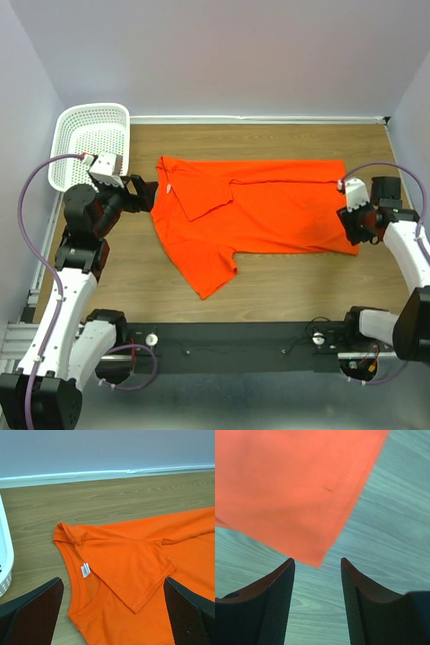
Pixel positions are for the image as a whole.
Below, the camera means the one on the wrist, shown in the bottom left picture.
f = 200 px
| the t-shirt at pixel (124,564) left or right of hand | right |
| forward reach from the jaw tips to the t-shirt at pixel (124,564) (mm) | 190 |
